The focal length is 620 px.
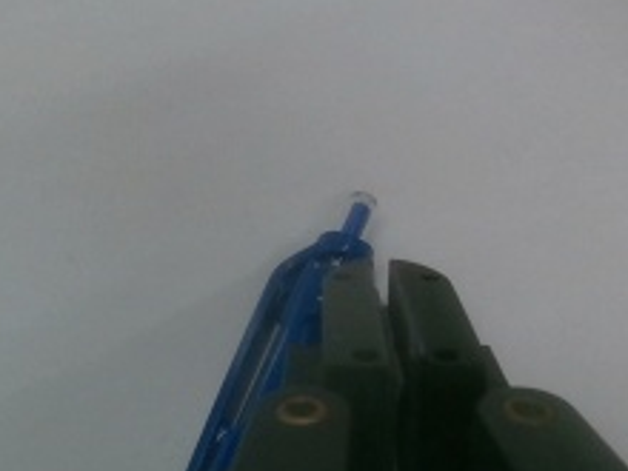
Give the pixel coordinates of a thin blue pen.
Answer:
[278, 346]

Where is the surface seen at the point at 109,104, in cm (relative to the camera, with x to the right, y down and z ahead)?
(-4.3, -2.8, 13.4)

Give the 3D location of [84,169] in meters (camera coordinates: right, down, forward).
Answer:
(-0.046, -0.013, 0.125)

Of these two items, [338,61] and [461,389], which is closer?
[461,389]

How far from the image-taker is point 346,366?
2.83 inches

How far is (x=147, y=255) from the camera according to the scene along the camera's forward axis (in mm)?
117

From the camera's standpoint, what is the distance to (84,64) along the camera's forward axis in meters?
0.138

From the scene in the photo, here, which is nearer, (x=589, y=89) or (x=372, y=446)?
(x=372, y=446)

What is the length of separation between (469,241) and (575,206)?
0.026 meters

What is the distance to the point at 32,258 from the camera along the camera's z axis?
115 mm

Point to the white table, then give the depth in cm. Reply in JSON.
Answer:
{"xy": [1, 104], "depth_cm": 13.1}

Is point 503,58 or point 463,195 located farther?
point 503,58

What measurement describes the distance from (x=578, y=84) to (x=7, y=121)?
0.421ft

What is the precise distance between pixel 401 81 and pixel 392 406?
0.092 metres

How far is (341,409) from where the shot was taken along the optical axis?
0.066 meters

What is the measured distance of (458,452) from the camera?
0.239 feet

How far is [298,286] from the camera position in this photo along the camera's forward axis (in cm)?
10.6

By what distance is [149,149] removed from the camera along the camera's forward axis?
0.129 meters

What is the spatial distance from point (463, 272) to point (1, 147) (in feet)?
0.314
